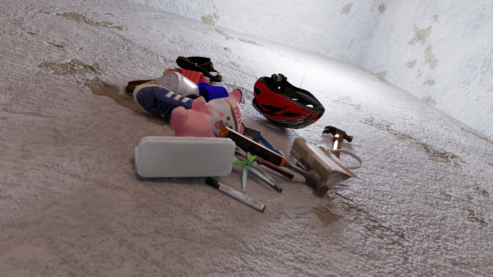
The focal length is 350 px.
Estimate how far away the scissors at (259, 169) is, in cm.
91.6
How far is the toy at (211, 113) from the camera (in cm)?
92.6
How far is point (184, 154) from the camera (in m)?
0.739
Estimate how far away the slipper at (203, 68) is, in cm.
139.5
